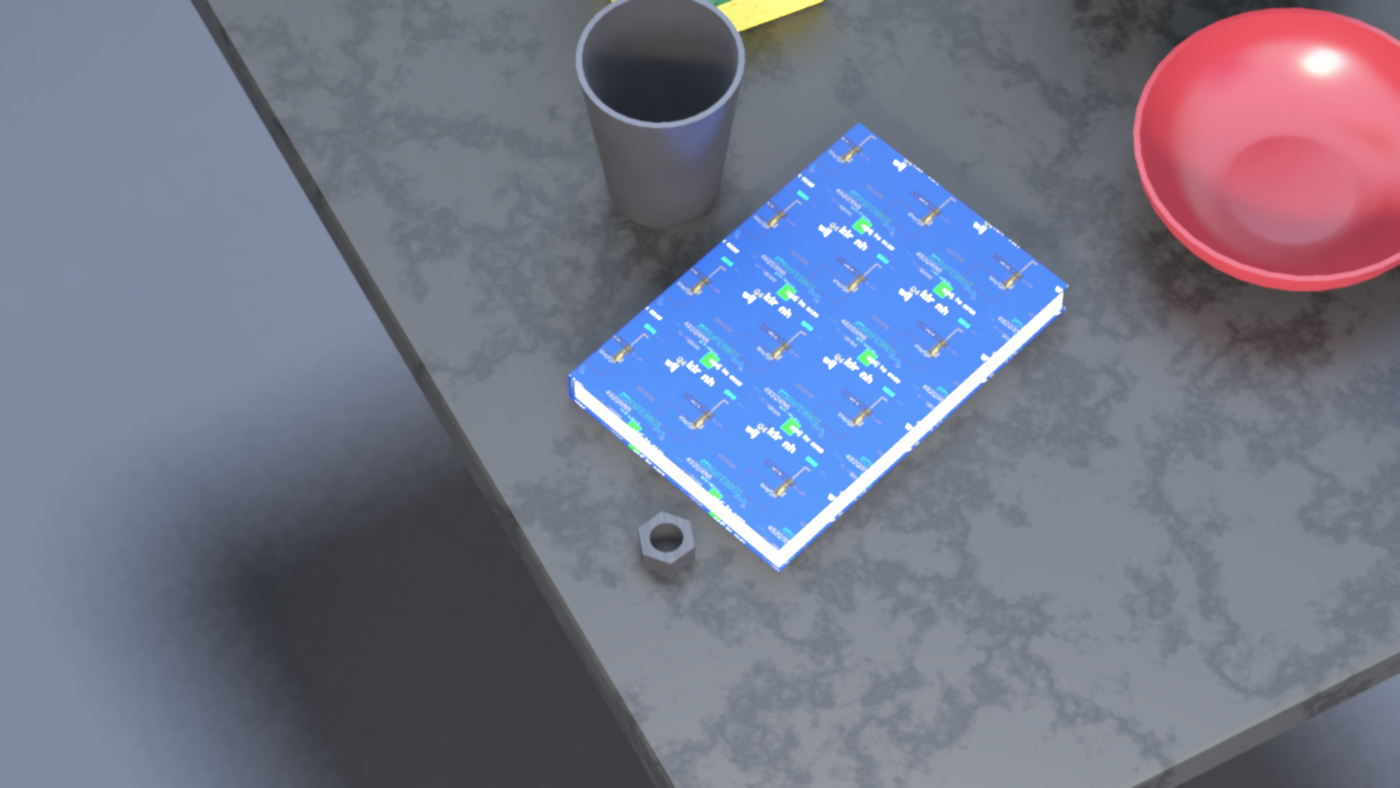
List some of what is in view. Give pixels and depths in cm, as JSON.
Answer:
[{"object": "cup", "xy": [661, 85], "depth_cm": 219.7}, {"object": "nut", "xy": [663, 529], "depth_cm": 210.1}]

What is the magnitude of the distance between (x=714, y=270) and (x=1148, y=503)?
248mm

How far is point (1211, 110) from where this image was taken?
2.221 meters

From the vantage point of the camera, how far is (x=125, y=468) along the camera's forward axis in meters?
3.022

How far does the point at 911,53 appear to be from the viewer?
2257mm

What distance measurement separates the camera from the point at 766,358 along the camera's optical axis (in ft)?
7.002

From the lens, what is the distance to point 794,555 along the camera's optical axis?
2100mm

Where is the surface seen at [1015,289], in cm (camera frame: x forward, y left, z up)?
(215.4, -15.9, 5.3)

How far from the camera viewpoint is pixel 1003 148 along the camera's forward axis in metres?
2.225

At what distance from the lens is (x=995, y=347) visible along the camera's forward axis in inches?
84.11

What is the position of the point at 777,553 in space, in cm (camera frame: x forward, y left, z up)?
(208.7, -3.8, -7.8)

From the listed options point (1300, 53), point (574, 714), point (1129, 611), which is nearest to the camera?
point (1129, 611)

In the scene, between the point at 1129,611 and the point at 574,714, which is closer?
the point at 1129,611

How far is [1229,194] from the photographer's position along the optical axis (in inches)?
86.77

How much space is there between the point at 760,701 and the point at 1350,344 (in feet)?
1.182

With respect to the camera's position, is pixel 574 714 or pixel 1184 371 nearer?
pixel 1184 371

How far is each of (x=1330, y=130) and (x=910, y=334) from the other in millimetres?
260

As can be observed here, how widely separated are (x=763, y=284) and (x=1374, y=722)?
0.909 m
